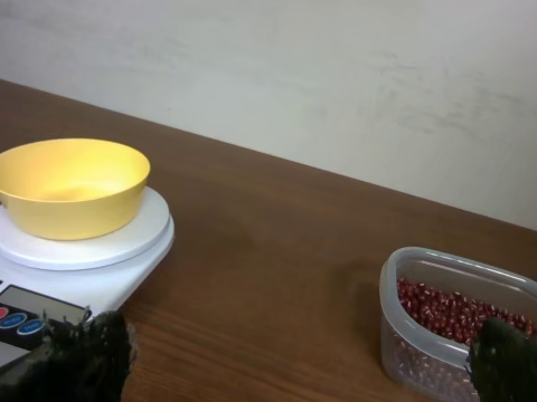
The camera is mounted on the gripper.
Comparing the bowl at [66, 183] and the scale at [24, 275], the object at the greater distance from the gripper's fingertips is the bowl.
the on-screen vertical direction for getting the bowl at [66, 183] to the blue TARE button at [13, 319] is down
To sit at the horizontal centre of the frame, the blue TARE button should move right.
